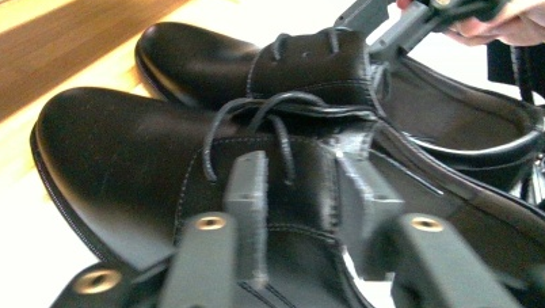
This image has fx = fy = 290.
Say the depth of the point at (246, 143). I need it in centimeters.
approximately 10.9 cm
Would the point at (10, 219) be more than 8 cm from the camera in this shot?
yes
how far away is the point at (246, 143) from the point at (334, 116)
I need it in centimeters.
approximately 3.3 cm
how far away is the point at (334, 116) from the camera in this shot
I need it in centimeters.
approximately 10.5 cm
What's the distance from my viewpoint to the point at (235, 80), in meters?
approximately 0.169 m
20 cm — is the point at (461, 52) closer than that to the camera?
no
